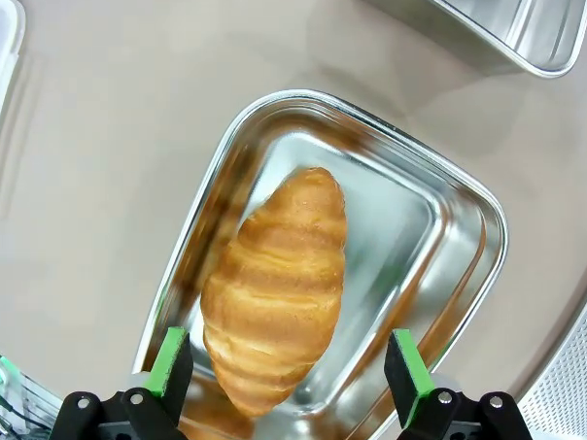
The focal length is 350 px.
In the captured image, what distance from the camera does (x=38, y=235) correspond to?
191 millimetres

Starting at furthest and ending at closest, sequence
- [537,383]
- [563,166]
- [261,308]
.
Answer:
[537,383] → [563,166] → [261,308]

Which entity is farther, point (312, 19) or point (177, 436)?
point (312, 19)

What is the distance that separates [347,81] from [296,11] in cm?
4.5

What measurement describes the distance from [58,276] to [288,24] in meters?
0.210

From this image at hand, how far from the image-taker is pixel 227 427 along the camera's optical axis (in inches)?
7.08

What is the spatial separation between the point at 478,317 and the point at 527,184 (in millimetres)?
90

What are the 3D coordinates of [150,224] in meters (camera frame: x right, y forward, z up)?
(-0.081, 0.188, -0.003)

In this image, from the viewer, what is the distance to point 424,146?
12.0cm

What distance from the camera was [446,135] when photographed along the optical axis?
173 mm

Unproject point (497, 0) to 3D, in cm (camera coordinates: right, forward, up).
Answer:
(11.6, 14.9, 12.6)

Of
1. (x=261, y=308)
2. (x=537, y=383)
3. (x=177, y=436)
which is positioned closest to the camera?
(x=177, y=436)

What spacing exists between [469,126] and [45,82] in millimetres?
250

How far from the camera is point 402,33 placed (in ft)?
0.524

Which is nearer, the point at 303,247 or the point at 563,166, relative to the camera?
the point at 303,247

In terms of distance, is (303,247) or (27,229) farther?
(27,229)

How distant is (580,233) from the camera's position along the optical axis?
186 mm

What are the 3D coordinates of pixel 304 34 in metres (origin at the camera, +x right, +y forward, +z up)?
(0.005, 0.161, 0.094)

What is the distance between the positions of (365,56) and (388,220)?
0.086 meters

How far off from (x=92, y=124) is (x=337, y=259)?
0.153 metres

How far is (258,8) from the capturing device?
0.157m

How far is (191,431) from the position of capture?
166mm

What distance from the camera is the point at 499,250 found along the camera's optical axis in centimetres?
13.0
